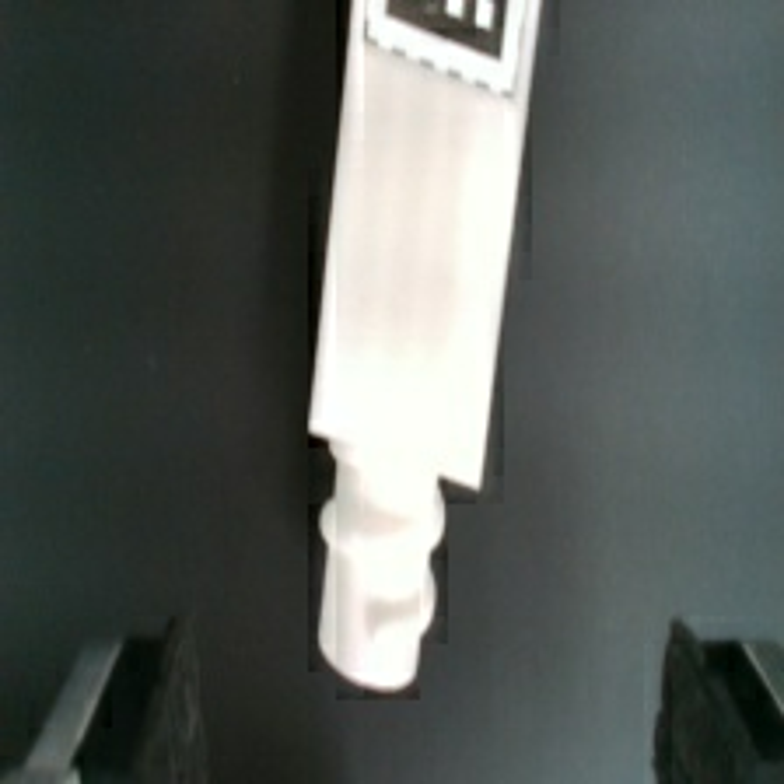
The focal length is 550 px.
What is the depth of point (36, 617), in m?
0.126
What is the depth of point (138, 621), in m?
0.127
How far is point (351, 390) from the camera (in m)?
0.098
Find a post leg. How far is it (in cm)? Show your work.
Pixel: (421, 281)
Opposite edges: (319, 330), (493, 350)
Size in pixels = √((493 - 319)² + (350 - 330)²) = 175 px
True size ≈ 3.1 cm
Depth = focal length × true size / size in pixels = 550 × 3.1 / 175 = 9.7 cm
